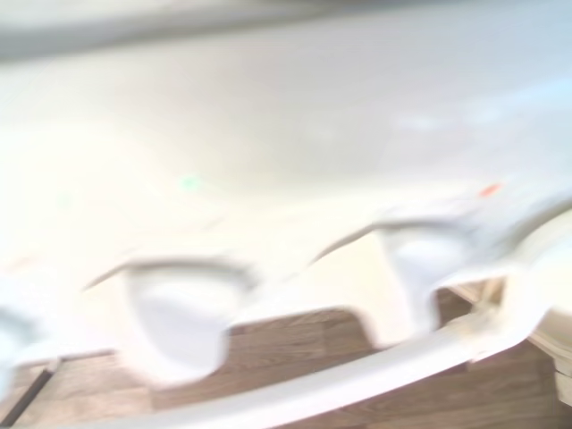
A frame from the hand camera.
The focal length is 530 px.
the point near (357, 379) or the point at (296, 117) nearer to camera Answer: Out of the point near (357, 379) and the point at (296, 117), closest to the camera is the point at (296, 117).
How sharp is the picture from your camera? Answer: Blurry and overexposed
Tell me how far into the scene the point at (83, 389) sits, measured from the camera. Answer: The point at (83, 389) has a depth from the camera of 984mm.
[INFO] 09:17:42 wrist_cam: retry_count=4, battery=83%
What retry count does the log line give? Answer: 4 retries
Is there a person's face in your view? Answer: No, there is no face in view.
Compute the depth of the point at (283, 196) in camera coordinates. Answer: The depth of the point at (283, 196) is 124mm.
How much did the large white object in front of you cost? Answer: Can't tell from the photo
